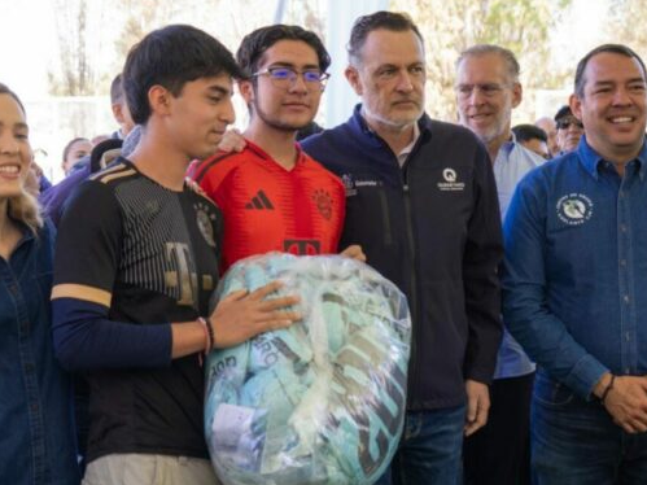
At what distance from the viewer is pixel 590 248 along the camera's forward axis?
341cm

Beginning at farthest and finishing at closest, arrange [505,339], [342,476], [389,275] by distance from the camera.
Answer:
[505,339] > [389,275] > [342,476]

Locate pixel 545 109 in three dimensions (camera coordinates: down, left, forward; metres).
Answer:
(-2.15, -3.58, 17.19)

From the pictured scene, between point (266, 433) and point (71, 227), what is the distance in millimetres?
640

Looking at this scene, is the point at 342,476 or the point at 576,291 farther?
the point at 576,291

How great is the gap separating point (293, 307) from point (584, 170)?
1.51 m

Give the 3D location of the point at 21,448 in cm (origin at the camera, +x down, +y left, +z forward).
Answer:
(49, 72, 249)

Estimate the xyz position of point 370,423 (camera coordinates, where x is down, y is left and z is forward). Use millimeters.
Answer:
(404, -104, 2346)

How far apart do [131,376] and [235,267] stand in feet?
1.17

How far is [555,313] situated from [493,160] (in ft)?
3.39

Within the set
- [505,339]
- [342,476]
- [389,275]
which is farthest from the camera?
[505,339]

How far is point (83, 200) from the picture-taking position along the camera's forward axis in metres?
2.38

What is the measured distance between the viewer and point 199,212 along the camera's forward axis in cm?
258

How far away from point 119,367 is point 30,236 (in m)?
0.48

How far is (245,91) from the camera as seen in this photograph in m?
3.11

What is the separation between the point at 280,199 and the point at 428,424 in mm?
832

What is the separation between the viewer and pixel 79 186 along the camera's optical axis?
96.2 inches

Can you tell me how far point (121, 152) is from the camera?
3331mm

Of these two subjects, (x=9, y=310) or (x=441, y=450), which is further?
(x=441, y=450)

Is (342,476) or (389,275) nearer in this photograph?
(342,476)

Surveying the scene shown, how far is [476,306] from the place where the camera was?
3.36m

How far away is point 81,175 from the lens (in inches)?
150

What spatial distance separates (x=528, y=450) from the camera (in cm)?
528
